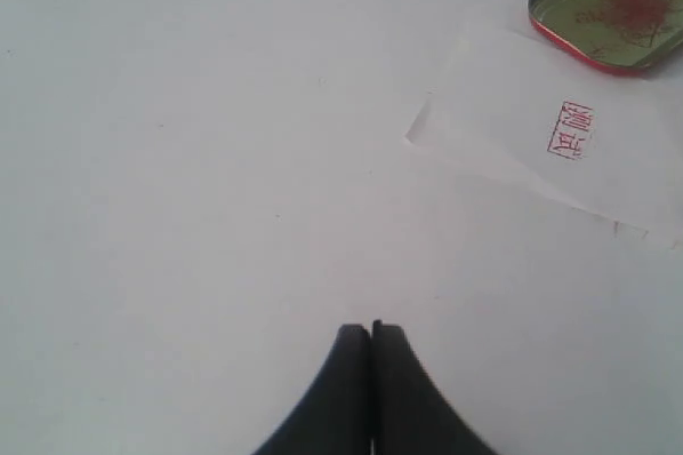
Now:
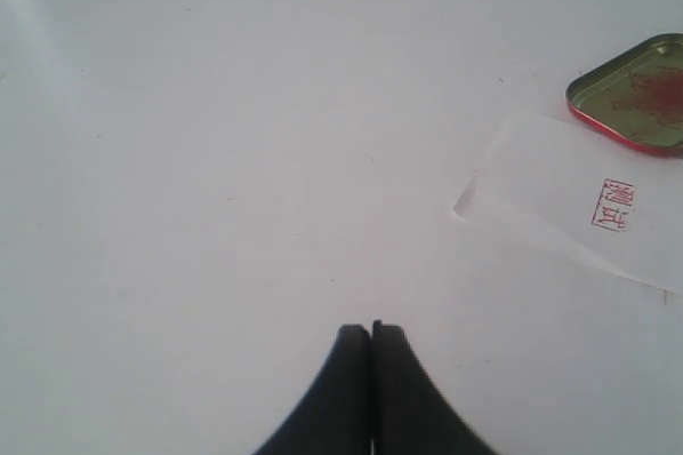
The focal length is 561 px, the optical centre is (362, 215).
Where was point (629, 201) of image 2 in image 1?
[587, 126]
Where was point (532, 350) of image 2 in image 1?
[482, 287]
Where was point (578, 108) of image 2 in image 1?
[540, 20]
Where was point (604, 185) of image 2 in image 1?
[562, 109]
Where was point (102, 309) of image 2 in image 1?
[23, 254]
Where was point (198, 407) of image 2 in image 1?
[135, 358]
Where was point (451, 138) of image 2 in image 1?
[405, 56]
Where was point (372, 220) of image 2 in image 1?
[319, 149]
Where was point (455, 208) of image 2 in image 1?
[407, 135]
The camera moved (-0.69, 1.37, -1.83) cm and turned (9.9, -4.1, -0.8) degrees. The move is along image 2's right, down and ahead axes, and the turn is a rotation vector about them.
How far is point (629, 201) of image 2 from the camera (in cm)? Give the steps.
Match in image 1: (587, 126)
Lens distortion: small
With the camera's turn undone = (587, 126) rotated by (-9.9, 4.1, 0.8) degrees = (633, 226)
Parallax in y = 226 - 201 = 25 px
Pixels from centre = 226 - 215 = 11 px
Depth = (focal length * move down - pixels from centre * move ahead) / parallax = (561 * 1.37 - 11 * (-1.83)) / 25 = (768.57 - (-20.13)) / 25 = 788.7 / 25 = 31.5 cm
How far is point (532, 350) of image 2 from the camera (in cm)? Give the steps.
Match in image 1: (482, 287)
Lens distortion: small
With the camera's turn undone = (482, 287) rotated by (-9.9, 4.1, 0.8) degrees = (529, 393)
Parallax in y = 393 - 350 = 43 px
Pixels from centre = 393 - 215 = 178 px
Depth = (focal length * move down - pixels from centre * move ahead) / parallax = (561 * 1.37 - 178 * (-1.83)) / 43 = (768.57 - (-325.74)) / 43 = 1094.31 / 43 = 25.4 cm
